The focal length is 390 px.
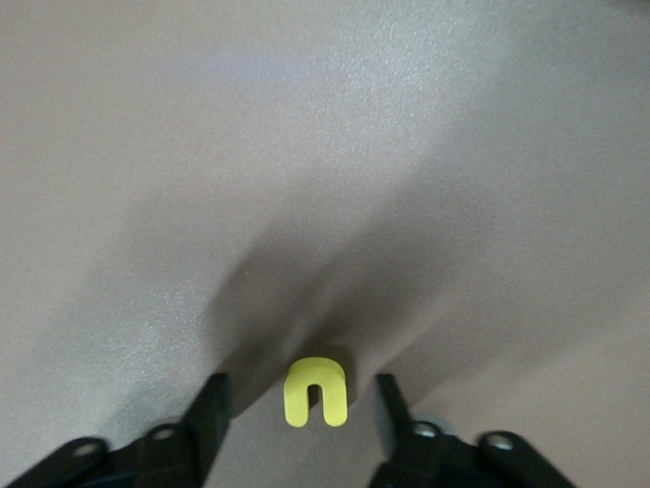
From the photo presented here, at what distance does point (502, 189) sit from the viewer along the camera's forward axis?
0.451ft

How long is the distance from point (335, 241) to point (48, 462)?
0.336 ft

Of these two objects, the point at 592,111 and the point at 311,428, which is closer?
the point at 592,111

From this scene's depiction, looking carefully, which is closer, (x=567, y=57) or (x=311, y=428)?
(x=567, y=57)

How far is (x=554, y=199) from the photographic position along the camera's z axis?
0.451 feet

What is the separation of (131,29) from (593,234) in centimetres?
17.5

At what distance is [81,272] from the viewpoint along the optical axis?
145mm

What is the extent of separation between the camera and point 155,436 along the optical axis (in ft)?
0.360

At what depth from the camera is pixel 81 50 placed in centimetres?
13.2

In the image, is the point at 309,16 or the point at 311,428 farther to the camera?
the point at 311,428

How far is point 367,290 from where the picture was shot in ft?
0.474

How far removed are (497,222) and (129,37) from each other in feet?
0.465

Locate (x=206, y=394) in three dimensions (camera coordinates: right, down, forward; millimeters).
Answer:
(-42, 53, 138)

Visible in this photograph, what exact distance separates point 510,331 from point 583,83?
0.294ft

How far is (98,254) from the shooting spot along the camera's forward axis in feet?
0.473

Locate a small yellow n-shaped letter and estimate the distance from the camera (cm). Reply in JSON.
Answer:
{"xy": [316, 371], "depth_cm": 14.1}

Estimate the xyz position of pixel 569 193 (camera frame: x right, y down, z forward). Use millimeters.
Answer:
(85, -18, 137)

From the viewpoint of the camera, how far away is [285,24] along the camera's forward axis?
130 mm
